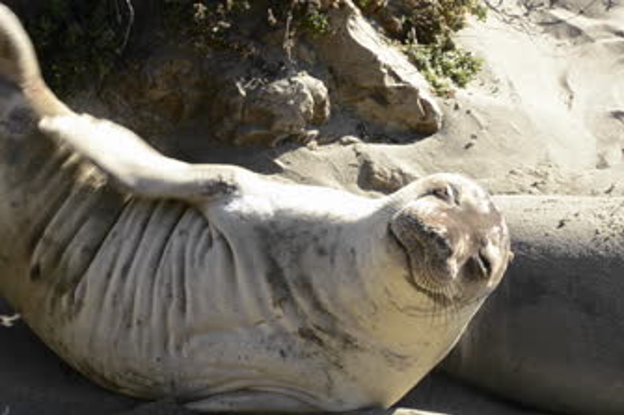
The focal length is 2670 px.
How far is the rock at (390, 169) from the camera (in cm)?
1118.7
